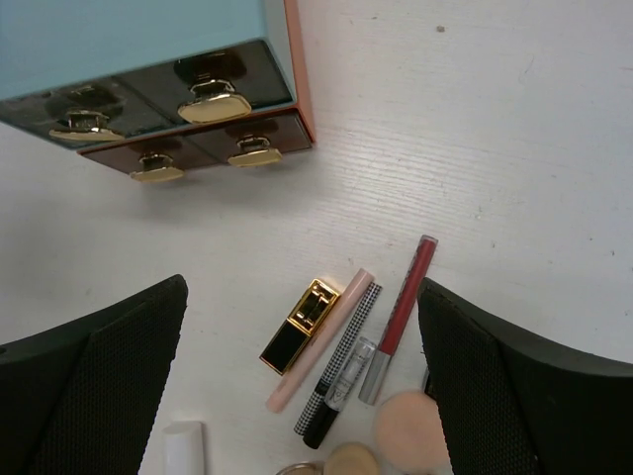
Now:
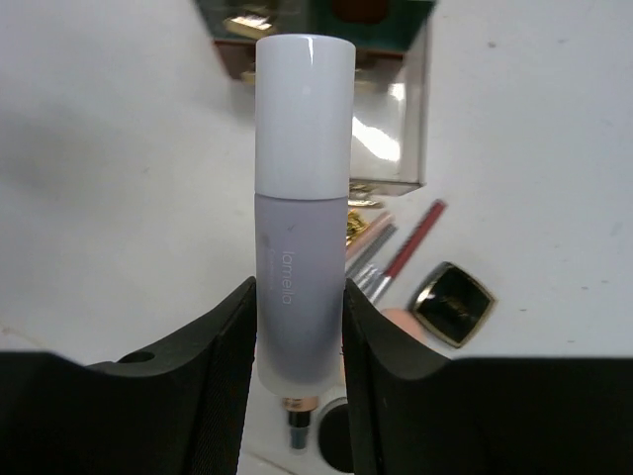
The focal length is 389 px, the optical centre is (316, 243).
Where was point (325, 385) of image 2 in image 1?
moved
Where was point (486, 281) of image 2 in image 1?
[524, 327]
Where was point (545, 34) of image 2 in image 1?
out of view
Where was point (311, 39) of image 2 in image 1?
moved
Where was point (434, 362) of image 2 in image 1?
on the gripper
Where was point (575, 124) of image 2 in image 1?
[583, 84]
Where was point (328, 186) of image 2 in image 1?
moved
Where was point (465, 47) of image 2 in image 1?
[405, 43]
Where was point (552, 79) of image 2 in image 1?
[532, 41]
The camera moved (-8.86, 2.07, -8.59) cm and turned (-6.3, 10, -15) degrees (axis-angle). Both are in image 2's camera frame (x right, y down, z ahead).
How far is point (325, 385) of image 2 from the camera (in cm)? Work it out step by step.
Same point in image 1: it moved, so can't triangulate
Estimated depth ≈ 14.7 cm
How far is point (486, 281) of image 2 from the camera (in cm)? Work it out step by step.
Same point in image 1: (524, 327)
Lens distortion: small
Without the rotation = (524, 327) rotated by (6.3, -10, 15) degrees = (420, 317)
Shift in x = 420 - 486 = -66 px
Pixels from centre = 420 - 316 = 104 px
Depth = (focal length · move right - pixels from centre · move ahead) / shift = (389 · (-8.86) - 104 · (-8.59)) / (-66) = (-3446.54 - (-893.36)) / (-66) = -2553.18 / (-66) = 38.7 cm
